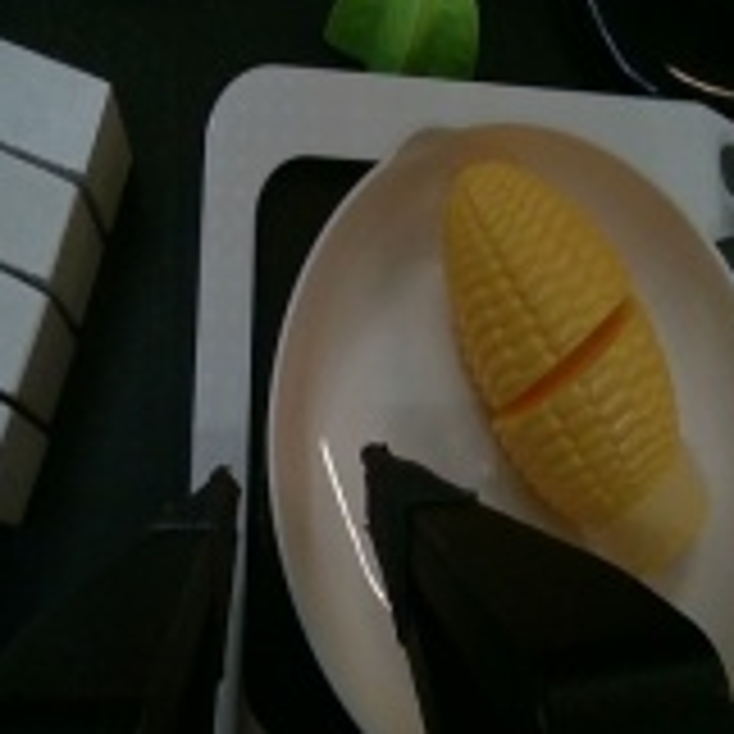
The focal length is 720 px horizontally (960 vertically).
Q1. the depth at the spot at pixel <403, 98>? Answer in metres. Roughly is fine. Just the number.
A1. 0.20

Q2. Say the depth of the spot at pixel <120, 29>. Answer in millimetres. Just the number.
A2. 216

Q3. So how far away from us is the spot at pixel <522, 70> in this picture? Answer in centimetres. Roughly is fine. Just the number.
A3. 24

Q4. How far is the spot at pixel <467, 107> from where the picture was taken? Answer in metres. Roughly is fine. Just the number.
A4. 0.20

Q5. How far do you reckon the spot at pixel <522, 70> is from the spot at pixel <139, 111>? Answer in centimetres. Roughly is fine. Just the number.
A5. 12

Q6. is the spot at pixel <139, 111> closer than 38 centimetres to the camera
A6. Yes

